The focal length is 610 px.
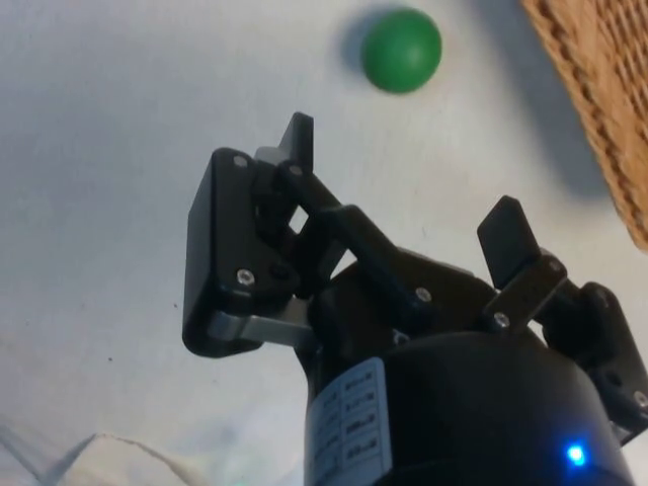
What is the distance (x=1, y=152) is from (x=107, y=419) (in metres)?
0.273

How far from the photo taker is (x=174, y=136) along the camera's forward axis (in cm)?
38.6

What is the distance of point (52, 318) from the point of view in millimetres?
481

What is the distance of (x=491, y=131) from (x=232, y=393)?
1.032ft

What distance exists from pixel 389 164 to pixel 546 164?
10.3cm

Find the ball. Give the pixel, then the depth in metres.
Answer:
(402, 49), 0.317 metres

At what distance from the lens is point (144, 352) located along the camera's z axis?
50.9 cm

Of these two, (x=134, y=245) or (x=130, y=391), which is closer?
(x=134, y=245)

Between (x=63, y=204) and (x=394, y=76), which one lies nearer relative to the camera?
(x=394, y=76)

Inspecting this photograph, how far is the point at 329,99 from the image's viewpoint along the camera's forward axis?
1.229 feet

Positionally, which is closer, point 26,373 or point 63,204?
point 63,204

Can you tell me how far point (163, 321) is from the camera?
48.7 cm

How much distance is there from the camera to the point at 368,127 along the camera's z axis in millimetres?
387

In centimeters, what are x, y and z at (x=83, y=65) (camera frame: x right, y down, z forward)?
(-13.9, -10.8, 35.7)

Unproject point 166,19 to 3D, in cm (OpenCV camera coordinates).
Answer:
(-8.8, -12.9, 34.2)

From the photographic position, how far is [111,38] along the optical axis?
1.140ft

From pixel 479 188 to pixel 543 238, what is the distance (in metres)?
0.069

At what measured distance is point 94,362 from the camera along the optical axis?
20.22 inches
